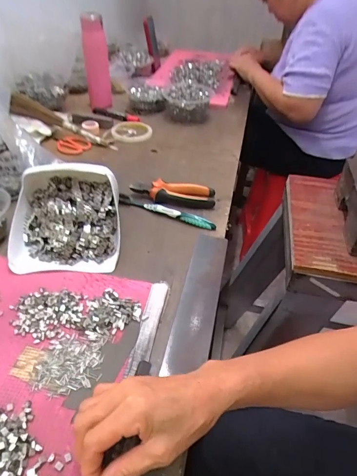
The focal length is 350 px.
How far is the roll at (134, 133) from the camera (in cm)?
84.9
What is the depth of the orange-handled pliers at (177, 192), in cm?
62.8
